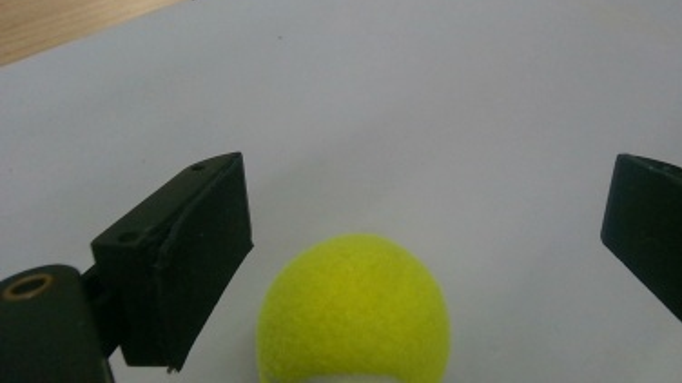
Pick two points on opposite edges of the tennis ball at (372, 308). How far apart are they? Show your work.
Physical span ≈ 5.9 cm
Endpoints: (262, 308), (445, 308)
Apparent span = 445 - 262 = 183 px
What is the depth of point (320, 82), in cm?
22.3
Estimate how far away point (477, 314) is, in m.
0.184
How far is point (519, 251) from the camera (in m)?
0.203
